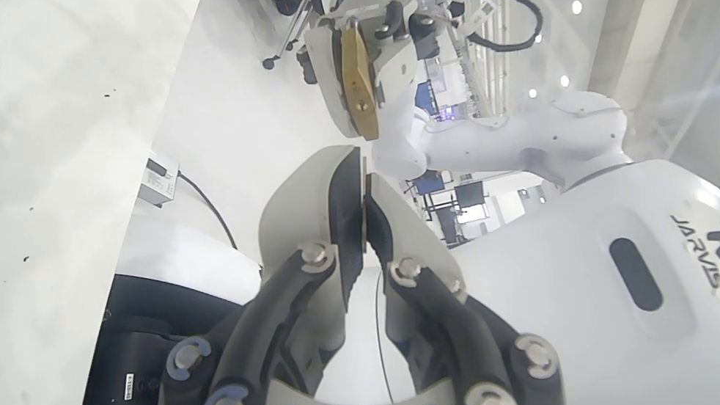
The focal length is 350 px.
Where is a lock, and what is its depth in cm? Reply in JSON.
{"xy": [358, 79], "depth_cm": 15.6}
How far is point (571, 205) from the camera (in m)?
0.388
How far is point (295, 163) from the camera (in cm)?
213.3
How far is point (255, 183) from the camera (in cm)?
166.1
